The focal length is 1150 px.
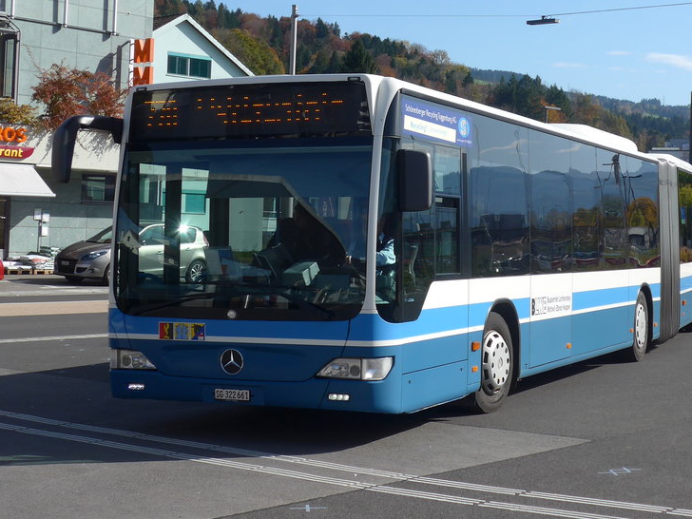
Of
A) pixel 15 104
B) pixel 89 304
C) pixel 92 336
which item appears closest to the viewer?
pixel 92 336

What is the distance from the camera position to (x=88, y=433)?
9.82 m

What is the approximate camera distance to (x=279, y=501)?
24.0ft

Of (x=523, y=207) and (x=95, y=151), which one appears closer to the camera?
(x=523, y=207)

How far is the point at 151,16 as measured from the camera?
4533 cm

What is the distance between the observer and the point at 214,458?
8771 millimetres

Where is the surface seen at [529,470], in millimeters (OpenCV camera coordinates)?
(1334, 1525, 8376)

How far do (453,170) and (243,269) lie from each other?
6.96 feet

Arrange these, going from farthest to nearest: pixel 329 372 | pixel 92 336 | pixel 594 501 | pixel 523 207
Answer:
pixel 92 336 → pixel 523 207 → pixel 329 372 → pixel 594 501

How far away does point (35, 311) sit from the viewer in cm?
2320

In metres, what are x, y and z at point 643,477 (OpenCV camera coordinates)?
(2.10, 1.53, 8.08)

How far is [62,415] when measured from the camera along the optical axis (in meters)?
10.7

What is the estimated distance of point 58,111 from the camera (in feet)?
130

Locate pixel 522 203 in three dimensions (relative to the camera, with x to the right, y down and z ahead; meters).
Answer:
(1.77, -0.56, 11.47)

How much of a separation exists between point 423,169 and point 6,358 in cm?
811

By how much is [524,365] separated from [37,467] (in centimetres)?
507

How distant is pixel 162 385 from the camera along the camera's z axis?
31.0ft

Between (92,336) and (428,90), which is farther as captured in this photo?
(92,336)

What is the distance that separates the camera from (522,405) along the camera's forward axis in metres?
11.7

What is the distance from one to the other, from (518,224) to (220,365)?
365cm

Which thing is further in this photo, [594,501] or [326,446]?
[326,446]

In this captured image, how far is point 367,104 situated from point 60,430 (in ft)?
12.5

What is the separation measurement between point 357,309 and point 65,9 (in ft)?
116
